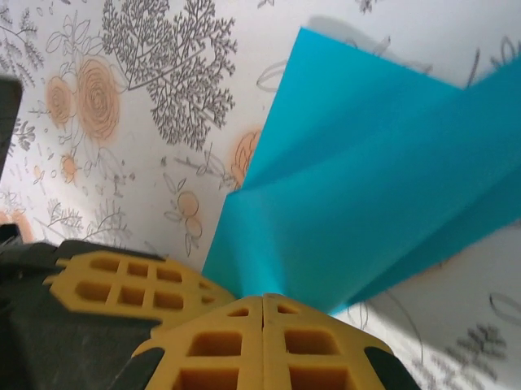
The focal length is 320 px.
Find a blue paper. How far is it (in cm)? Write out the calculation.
Pixel: (386, 166)
Endpoints: (352, 302), (388, 62)
Span in pixels = √((388 − 352)² + (302 − 62)²) = 243 px
True span ≈ 6.8 cm
Distance = focal length × true span ÷ span in pixels = 320 × 6.8 ÷ 243 = 9.0 cm
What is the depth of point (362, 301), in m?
0.094
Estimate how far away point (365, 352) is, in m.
0.062
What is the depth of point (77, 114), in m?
0.174
